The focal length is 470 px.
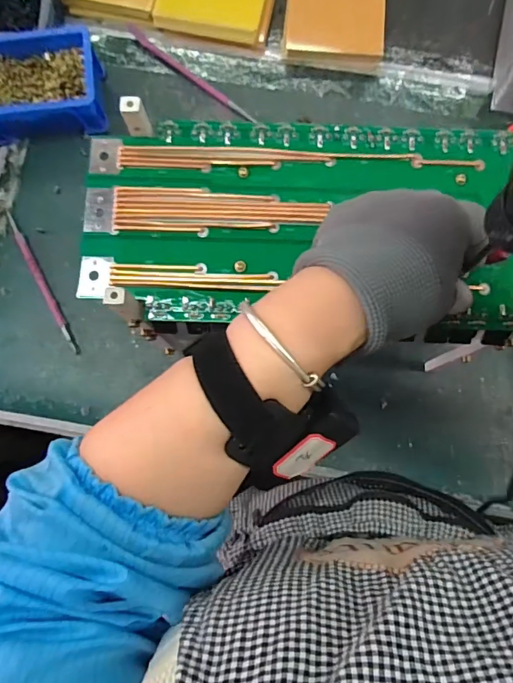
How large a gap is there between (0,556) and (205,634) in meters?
0.095

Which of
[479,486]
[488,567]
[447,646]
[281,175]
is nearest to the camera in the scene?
[447,646]

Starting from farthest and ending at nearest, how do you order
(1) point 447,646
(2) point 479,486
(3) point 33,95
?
(3) point 33,95 → (2) point 479,486 → (1) point 447,646

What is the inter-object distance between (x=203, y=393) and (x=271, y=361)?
0.117ft

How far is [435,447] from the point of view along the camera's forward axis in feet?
1.633

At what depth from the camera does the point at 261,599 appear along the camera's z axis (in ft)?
0.674

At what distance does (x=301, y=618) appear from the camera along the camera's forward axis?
0.192m

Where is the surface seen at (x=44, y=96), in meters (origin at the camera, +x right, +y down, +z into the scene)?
(-0.243, -0.282, 0.573)

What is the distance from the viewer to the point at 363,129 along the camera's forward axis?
0.325m

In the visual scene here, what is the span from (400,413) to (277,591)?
1.090 feet

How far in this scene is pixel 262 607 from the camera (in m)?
0.201

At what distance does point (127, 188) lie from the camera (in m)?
0.325

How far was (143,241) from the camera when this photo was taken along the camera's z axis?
0.317 m

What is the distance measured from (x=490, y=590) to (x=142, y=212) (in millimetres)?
292

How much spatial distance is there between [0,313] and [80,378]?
0.119 m

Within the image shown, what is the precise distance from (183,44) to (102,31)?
102 mm

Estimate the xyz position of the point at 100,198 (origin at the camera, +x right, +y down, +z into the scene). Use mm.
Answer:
(-103, -95, 325)

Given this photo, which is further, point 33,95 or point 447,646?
point 33,95

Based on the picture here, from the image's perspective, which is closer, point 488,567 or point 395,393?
point 488,567

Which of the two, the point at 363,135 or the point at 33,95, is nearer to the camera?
the point at 363,135

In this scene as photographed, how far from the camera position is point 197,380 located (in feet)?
0.738

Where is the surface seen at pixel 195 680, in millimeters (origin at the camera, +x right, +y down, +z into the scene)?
(-23, 126, 171)

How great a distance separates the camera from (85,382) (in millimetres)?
533
